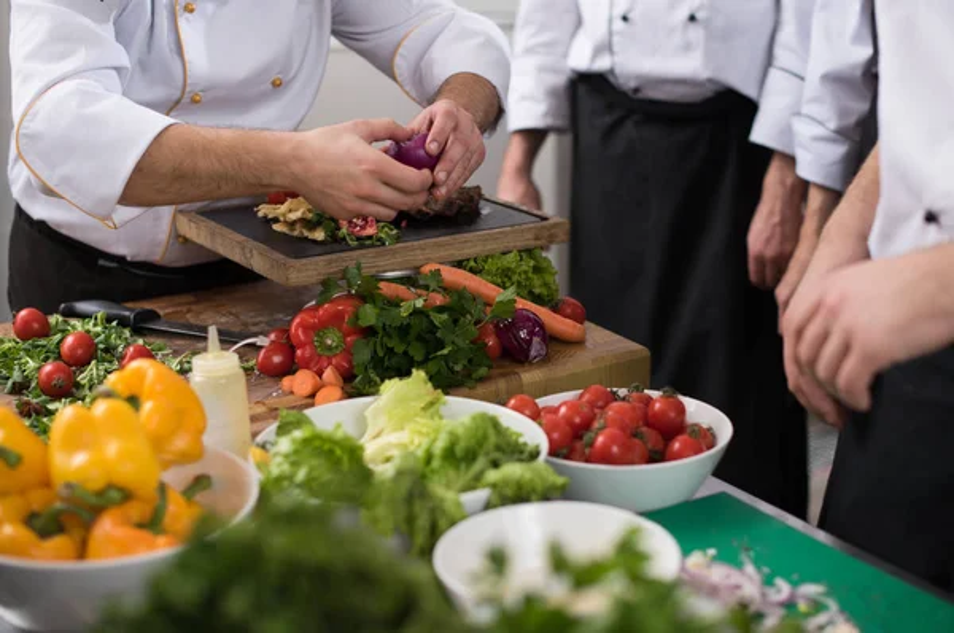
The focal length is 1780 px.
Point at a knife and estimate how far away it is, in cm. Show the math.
Position in the image: (150, 320)
Endpoints: (62, 304), (267, 342)
Apparent span = sqrt((267 - 62)^2 + (342 - 304)^2) = 208 px
True span ≈ 24.3 cm
Distance from the camera = focal length * true span / apparent span = 1780 * 24.3 / 208 = 208.0 cm
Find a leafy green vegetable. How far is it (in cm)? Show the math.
Position in the image: (417, 334)
Endpoints: (318, 299), (484, 347)
Apparent span = sqrt((484 - 318)^2 + (347 - 299)^2) = 173 px
True span ≈ 18.3 cm
Distance from the camera = focal length * true span / apparent span = 1780 * 18.3 / 173 = 188.3 cm
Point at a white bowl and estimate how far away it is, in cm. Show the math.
Position in the image: (450, 412)
Endpoints: (263, 431), (549, 444)
Apparent span = sqrt((549 - 263)^2 + (444 - 431)^2) = 286 px
True span ≈ 27.0 cm
Distance from the camera = focal length * true span / apparent span = 1780 * 27.0 / 286 = 168.0 cm
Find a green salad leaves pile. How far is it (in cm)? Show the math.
Position in the image: (406, 463)
Endpoints: (272, 460), (565, 479)
Apparent span = sqrt((565 - 272)^2 + (479 - 460)^2) = 294 px
True span ≈ 24.9 cm
Distance from the camera = focal length * true span / apparent span = 1780 * 24.9 / 294 = 150.8 cm
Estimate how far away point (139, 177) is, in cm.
197.1
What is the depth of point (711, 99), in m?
2.58
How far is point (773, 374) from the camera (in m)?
2.69
